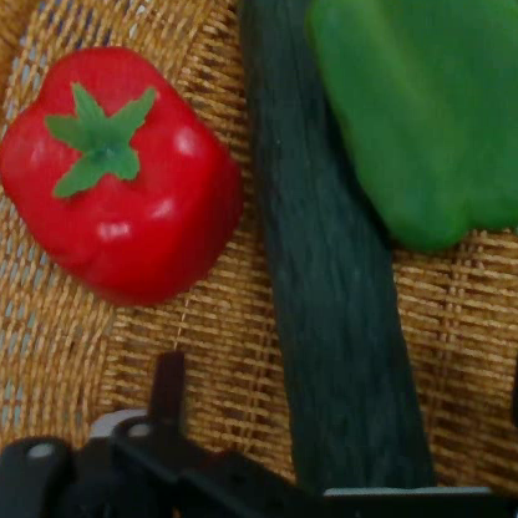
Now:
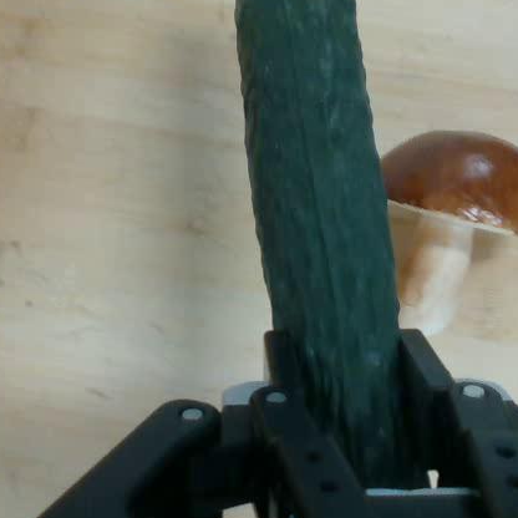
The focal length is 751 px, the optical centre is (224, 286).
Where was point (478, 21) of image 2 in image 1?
out of view
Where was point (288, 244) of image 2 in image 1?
moved
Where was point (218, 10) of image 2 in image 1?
out of view
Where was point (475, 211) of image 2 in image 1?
out of view
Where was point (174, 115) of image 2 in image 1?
out of view
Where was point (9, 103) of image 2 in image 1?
out of view
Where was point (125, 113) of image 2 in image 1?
out of view
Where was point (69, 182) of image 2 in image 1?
out of view
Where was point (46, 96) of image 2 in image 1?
out of view
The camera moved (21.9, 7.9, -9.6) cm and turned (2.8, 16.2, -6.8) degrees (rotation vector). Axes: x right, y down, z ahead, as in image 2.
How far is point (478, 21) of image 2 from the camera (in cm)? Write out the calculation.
In image 1: out of view, so can't triangulate
Estimated depth ≈ 36.7 cm
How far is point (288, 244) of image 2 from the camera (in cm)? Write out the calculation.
In image 1: it moved, so can't triangulate
Estimated depth ≈ 18.4 cm
